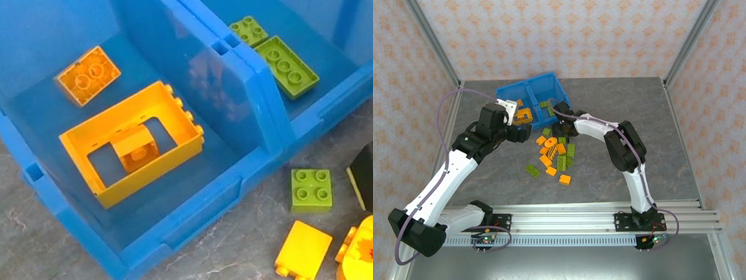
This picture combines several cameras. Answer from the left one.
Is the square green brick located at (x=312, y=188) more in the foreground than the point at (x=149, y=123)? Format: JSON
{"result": true}
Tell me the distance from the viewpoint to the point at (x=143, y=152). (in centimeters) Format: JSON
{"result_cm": 36.7}
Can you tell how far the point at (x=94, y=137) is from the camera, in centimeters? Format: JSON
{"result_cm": 38.5}
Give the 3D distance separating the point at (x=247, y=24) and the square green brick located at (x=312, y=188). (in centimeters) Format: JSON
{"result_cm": 18.3}
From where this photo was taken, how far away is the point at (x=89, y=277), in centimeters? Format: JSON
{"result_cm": 34.7}
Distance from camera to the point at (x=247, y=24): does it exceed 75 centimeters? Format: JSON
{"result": false}
